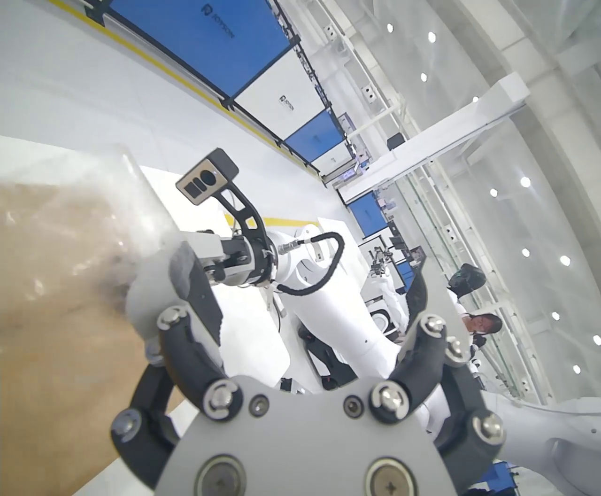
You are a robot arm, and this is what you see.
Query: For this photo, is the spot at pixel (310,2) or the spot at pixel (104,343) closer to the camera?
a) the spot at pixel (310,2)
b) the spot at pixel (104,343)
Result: b)
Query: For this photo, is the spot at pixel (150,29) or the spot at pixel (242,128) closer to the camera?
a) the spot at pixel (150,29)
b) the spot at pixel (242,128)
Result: a)
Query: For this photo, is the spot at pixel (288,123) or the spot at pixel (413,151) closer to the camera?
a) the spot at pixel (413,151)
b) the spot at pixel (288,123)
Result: b)
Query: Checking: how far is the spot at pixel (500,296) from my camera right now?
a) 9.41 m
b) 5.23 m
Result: b)
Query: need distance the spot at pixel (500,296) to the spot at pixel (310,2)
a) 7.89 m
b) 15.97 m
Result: a)
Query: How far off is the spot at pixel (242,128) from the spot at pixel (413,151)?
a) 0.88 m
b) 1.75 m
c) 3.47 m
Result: c)
